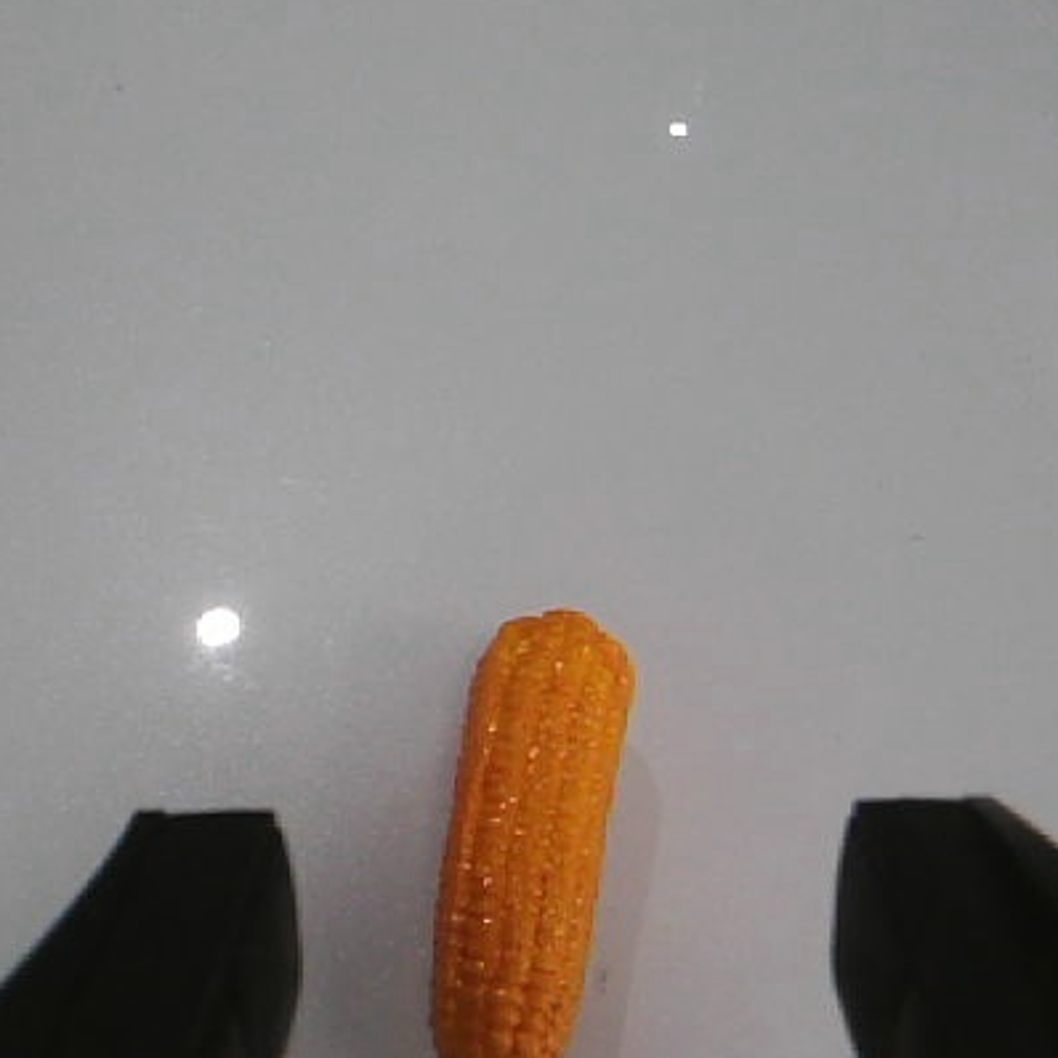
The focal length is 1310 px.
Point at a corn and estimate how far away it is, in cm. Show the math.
Location: (530, 859)
Opposite edges: (446, 857), (601, 883)
Apparent size = sqrt((601 - 446)^2 + (883 - 857)^2) = 157 px
Real size: about 4.1 cm
Distance from the camera = focal length * real size / apparent size = 1310 * 4.1 / 157 = 34.2 cm
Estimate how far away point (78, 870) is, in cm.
36.6
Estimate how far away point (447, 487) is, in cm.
44.8
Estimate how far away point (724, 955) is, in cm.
36.2
